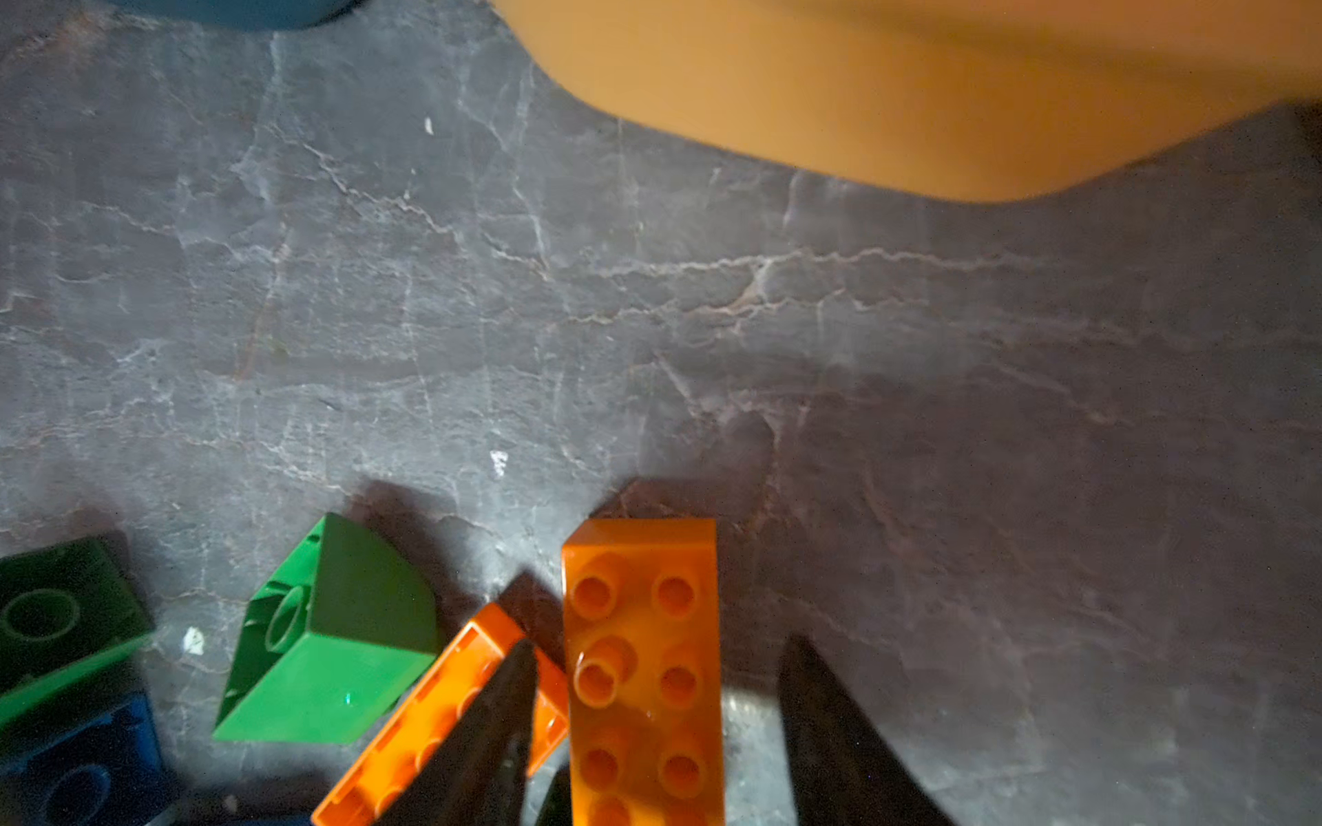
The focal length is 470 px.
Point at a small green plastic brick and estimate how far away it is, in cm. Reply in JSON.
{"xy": [337, 634], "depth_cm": 9.4}
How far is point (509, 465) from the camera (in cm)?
11.6
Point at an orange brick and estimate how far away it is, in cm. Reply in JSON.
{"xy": [640, 566], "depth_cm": 9.2}
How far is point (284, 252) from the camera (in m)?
0.122
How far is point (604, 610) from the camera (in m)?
0.091
